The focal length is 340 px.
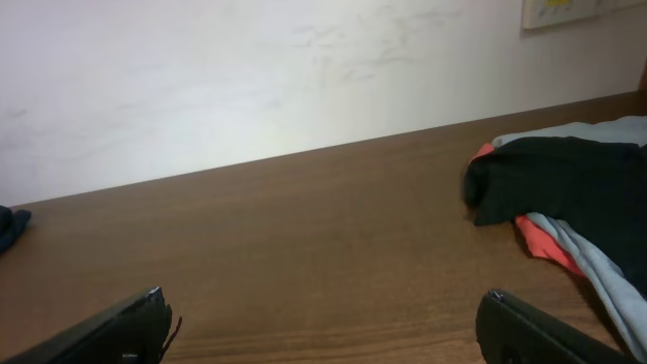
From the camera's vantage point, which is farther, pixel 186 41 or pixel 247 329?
pixel 186 41

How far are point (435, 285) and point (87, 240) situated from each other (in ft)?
1.615

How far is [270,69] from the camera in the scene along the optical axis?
1.820ft

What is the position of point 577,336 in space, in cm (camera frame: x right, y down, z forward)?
(4.9, 3.0, 6.5)

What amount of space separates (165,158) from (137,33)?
0.715 feet

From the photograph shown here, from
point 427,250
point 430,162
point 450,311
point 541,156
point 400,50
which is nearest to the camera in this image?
point 450,311

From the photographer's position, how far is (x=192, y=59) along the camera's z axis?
0.543 meters

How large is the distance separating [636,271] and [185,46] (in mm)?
609

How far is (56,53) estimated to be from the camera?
1.747ft

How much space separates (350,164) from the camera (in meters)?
0.546

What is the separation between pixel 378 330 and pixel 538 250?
0.544 ft

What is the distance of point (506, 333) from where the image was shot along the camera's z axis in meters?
0.081

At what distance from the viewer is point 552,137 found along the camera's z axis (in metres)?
0.398

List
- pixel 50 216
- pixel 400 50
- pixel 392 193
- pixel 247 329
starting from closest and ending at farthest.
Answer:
pixel 247 329 → pixel 392 193 → pixel 400 50 → pixel 50 216

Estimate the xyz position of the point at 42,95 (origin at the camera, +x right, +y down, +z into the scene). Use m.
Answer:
(-0.478, -0.147, 0.564)

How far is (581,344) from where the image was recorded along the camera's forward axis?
0.203 feet

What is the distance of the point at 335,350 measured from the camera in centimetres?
26.9

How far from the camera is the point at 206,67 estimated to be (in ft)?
1.805

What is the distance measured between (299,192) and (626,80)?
592 millimetres

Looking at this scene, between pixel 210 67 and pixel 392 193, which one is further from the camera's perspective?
pixel 210 67

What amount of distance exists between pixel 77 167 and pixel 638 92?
3.352 ft

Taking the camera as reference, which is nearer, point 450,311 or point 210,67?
point 450,311

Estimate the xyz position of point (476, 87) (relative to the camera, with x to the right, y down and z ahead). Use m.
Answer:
(0.263, -0.163, 0.575)
